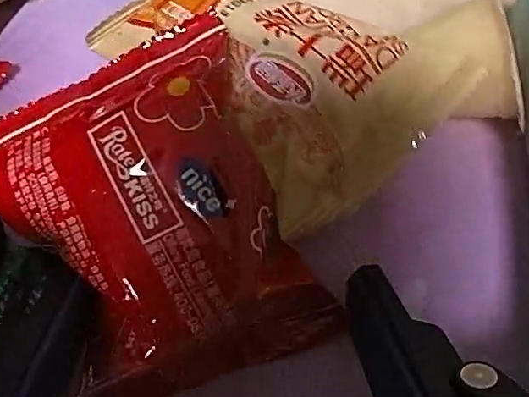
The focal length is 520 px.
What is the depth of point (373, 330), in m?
0.09
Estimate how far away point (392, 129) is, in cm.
11.8
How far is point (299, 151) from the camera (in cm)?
11.6
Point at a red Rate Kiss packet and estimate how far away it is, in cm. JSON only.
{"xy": [127, 167], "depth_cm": 10.7}
